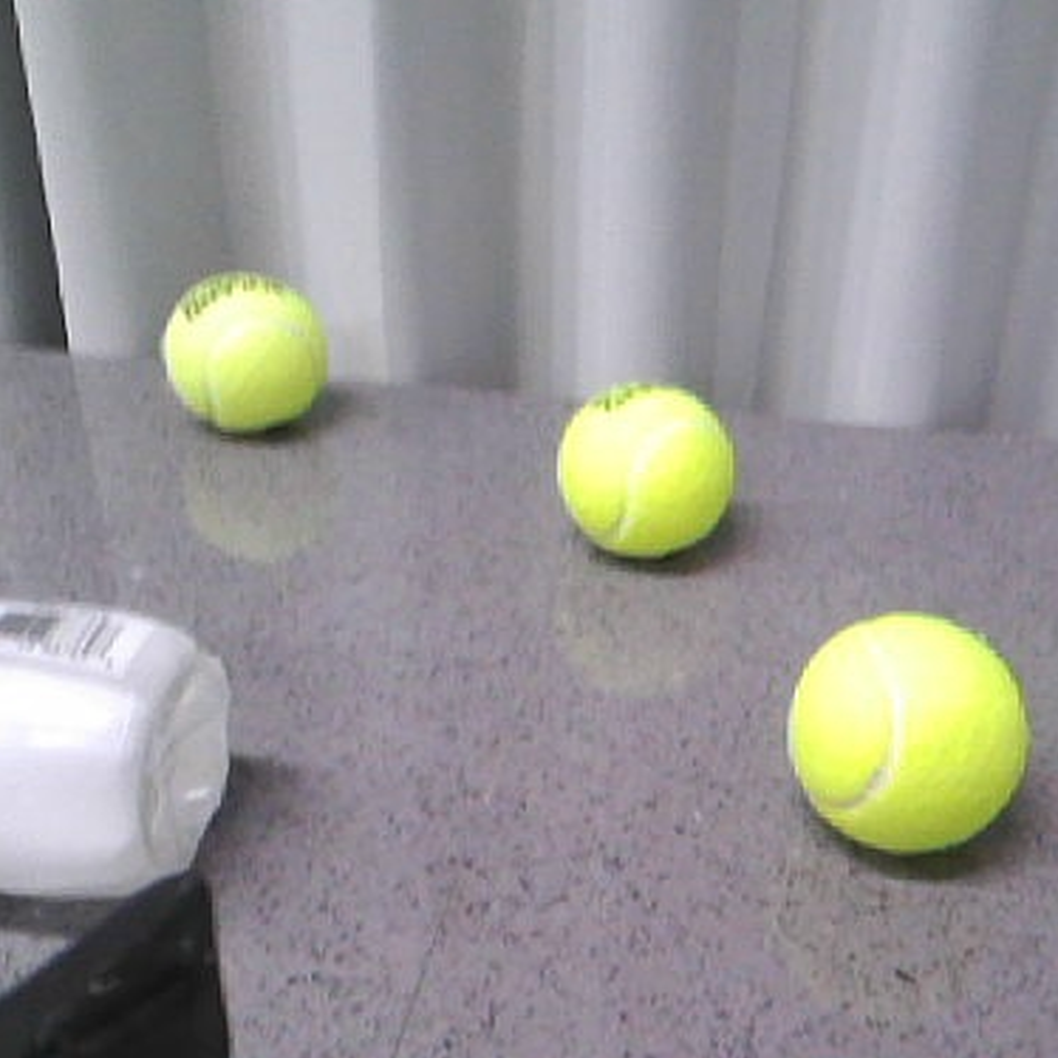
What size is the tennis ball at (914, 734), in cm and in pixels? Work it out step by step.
Actual size: about 6.5 cm
Edges: (790, 734), (1028, 734)
Size in the image = 1028 - 790 = 238 px
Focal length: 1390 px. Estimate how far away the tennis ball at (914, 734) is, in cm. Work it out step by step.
Depth = focal length * actual size / size in the image = 1390 * 6.5 / 238 = 38.0 cm
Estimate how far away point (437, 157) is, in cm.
64.4
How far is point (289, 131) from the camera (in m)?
0.651
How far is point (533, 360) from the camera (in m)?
0.710
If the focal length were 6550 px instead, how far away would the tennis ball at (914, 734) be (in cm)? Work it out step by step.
Depth = focal length * actual size / size in the image = 6550 * 6.5 / 238 = 178.9 cm
